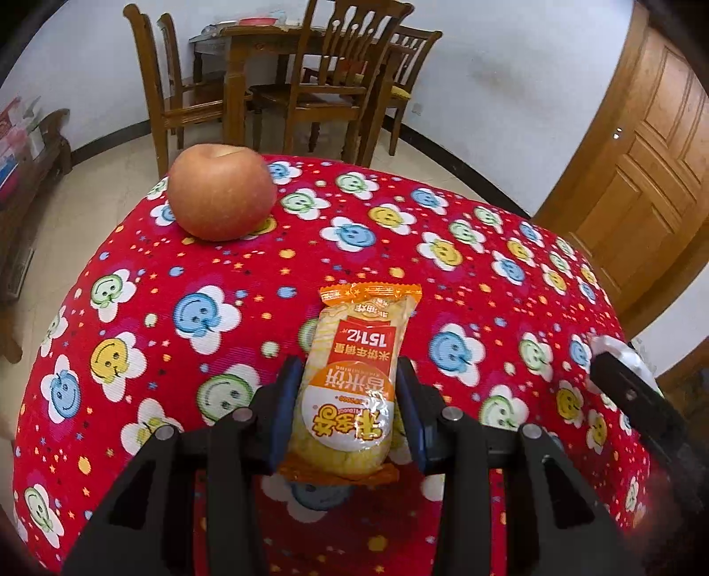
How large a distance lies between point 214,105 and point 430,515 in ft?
3.85

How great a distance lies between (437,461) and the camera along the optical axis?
0.212ft

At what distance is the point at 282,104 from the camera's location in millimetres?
809

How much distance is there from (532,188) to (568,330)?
59.76 inches

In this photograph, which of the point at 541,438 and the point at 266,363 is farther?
the point at 266,363

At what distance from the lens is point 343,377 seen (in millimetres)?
101

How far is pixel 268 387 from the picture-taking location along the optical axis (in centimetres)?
9.0

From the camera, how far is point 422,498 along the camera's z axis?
0.10m

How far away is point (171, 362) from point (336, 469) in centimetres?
9.4

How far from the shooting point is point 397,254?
0.19 meters

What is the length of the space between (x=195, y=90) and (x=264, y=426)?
200.8 centimetres

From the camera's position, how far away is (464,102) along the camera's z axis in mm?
1338

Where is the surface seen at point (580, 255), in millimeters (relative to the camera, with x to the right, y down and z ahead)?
(330, -53, 287)

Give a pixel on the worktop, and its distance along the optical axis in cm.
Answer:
[177, 275], 14.3 cm

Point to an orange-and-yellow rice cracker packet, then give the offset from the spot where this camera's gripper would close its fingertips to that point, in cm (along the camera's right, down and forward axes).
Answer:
[355,386], offset (0.2, 0.0, -3.2)

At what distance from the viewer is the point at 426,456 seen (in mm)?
66

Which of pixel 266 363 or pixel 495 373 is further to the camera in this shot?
pixel 495 373

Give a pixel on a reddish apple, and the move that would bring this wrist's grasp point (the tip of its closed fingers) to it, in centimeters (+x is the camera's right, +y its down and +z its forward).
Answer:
[222,191], offset (-7.6, -9.5, 0.9)

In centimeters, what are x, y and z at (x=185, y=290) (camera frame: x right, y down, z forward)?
(-9.7, -0.1, 13.8)

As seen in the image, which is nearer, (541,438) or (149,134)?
(541,438)
